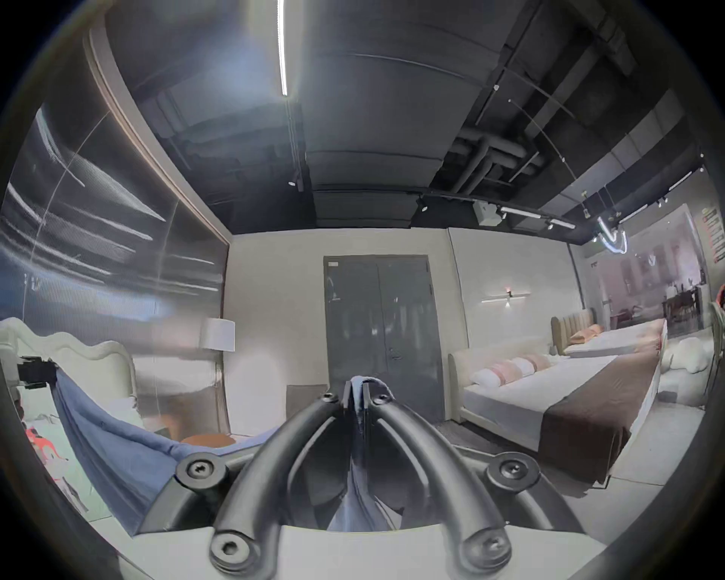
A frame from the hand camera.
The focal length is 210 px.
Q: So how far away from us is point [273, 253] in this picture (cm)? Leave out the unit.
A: 271.4
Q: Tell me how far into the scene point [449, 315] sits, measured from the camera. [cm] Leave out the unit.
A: 276.6
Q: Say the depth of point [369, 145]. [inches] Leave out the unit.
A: 62.9
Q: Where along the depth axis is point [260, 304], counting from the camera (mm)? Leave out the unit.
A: 2523
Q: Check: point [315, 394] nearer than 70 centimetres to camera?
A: Nope.
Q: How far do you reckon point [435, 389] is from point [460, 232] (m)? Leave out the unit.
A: 2.372
